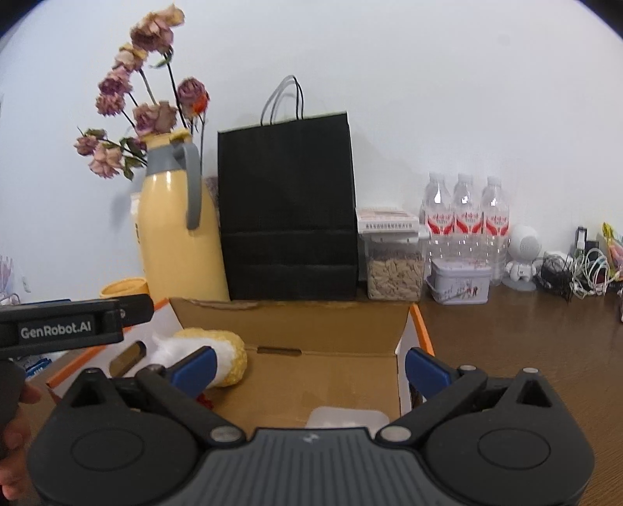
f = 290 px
Say the depth of the spot at pixel x=126, y=387. In m, please. Tell me briefly. -> Close to 0.074 m.
From where the camera stands, is the spot at pixel x=173, y=455 or the spot at pixel x=456, y=214 closer? Tell me briefly. -> Closer: the spot at pixel x=173, y=455
Seen from the camera, which is farther off, the spot at pixel x=464, y=315 or the spot at pixel x=122, y=362? Tell me briefly. -> The spot at pixel x=464, y=315 is more distant.
Compute the depth of the spot at pixel x=190, y=105 in camera coordinates. In m, please. Tell me briefly. -> Its depth is about 0.388 m.
Length of the straight line joining the spot at pixel x=190, y=105 and the spot at pixel x=122, y=362 in m? Tell me briefly. -> About 0.405 m, straight-line.
How far does the spot at pixel x=558, y=279 lie from the point of view of this shot in m? Tell me briefly. -> Close to 0.446 m.
